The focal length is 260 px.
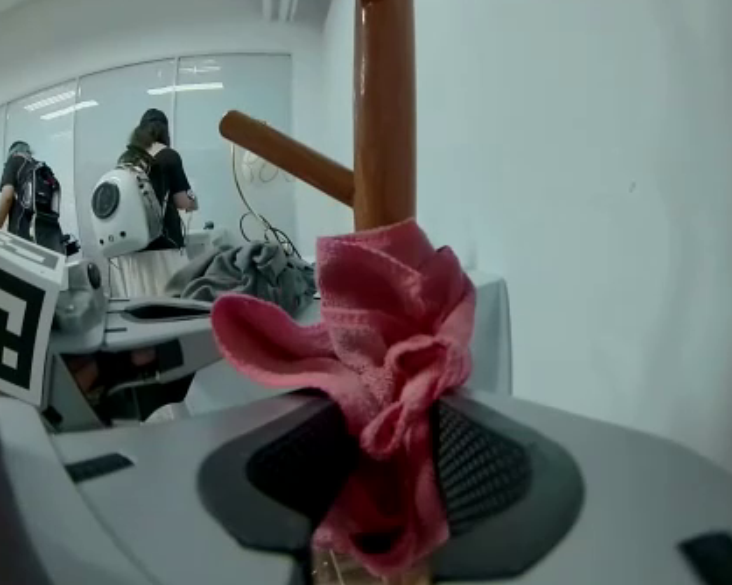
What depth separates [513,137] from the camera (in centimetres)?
36.2

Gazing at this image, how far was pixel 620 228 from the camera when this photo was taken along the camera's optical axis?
0.789 ft

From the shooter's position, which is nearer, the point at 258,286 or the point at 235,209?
the point at 258,286

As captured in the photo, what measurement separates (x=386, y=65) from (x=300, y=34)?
2.54m

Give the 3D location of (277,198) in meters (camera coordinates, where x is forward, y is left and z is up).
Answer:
(2.024, 0.730, 0.742)

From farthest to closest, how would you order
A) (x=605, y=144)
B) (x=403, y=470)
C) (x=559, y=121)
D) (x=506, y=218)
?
(x=506, y=218), (x=559, y=121), (x=605, y=144), (x=403, y=470)

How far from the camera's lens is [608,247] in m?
0.26

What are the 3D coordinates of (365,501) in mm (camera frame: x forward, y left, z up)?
(104, 2, -93)

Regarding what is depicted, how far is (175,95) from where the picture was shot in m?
1.51

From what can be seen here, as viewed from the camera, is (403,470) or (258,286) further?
(258,286)

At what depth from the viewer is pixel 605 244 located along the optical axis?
267 millimetres

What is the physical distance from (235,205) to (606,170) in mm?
2273

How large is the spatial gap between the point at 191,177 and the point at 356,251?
2353mm

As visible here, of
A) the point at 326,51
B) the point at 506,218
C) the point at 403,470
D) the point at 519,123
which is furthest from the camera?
the point at 326,51

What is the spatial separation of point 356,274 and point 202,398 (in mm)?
382

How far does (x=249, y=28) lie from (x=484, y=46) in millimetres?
2287

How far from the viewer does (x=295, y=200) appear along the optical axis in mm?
2084

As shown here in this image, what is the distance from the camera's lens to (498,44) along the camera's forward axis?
0.32 meters

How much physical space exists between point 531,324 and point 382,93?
455mm

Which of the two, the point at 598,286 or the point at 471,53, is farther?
the point at 471,53

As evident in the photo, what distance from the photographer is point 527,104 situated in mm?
313

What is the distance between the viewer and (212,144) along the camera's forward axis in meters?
1.75

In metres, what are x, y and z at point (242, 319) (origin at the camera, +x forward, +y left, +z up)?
(0.108, 0.051, -0.012)
